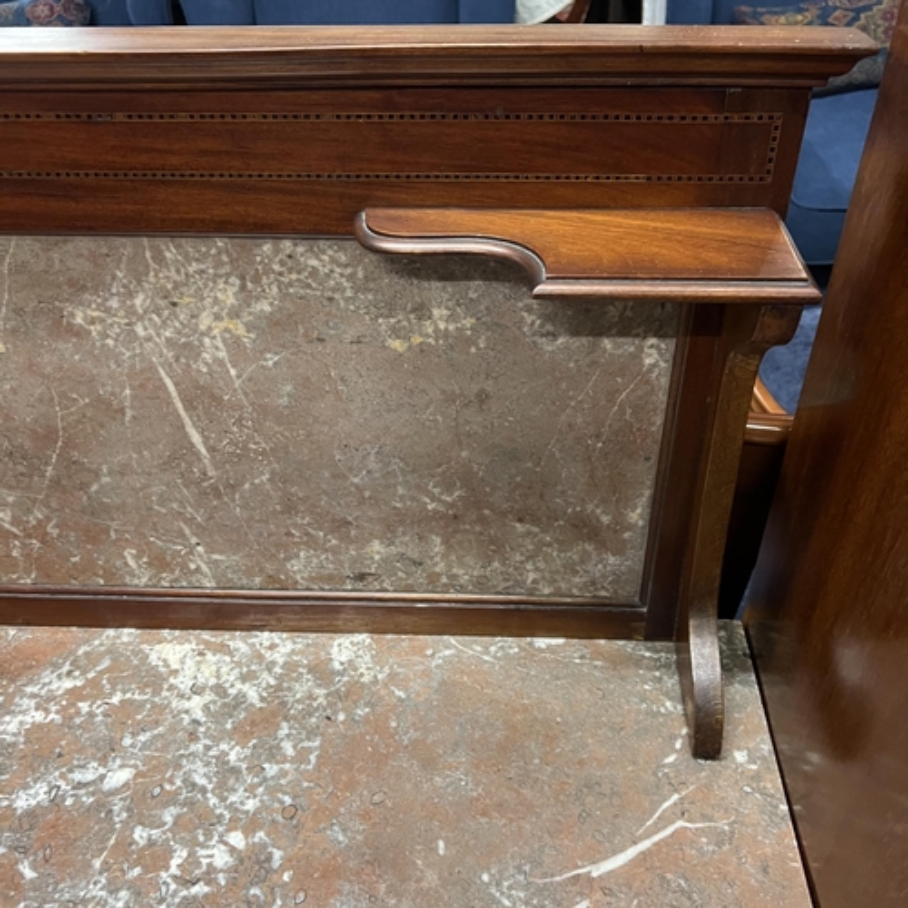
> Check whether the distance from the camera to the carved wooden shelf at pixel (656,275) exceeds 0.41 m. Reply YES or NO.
YES
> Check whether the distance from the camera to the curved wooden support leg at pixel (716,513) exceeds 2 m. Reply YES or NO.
NO
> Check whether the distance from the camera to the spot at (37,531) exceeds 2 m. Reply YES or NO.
NO
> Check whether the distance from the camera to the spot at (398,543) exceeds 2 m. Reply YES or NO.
NO
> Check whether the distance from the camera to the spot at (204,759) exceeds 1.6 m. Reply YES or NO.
NO
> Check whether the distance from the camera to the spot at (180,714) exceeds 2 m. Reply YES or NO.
NO
